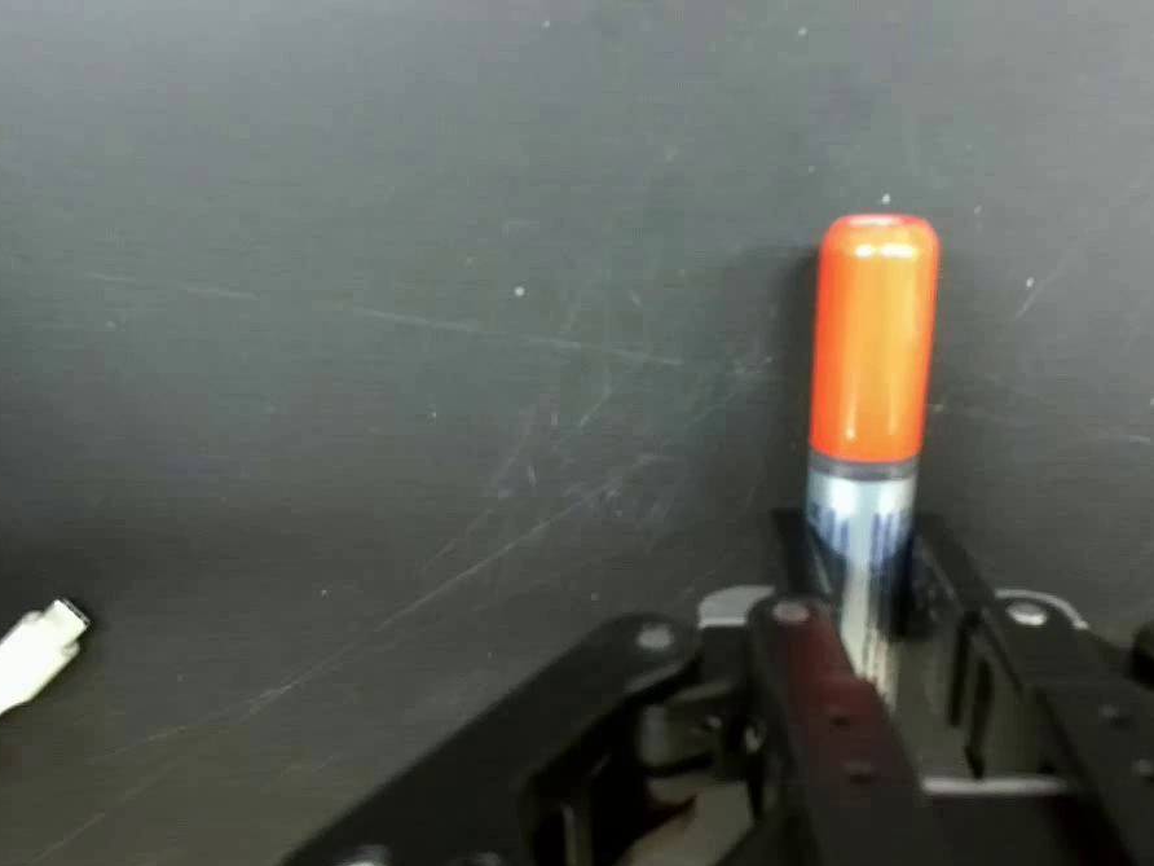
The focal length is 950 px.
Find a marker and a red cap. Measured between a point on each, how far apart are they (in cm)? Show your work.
Marker: pixel (868, 442), depth ≈ 15.1 cm
Red cap: pixel (876, 341), depth ≈ 14.6 cm
Offset across the image ≈ 1.5 cm
Depth offset = 15.1 − 14.6 = 0.5 cm
Total distance = √(offset across the image² + depth offset²) = √(1.5² + 0.5²) = 1.6 cm
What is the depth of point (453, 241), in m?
0.165
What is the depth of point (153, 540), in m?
0.186
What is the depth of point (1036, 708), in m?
0.103
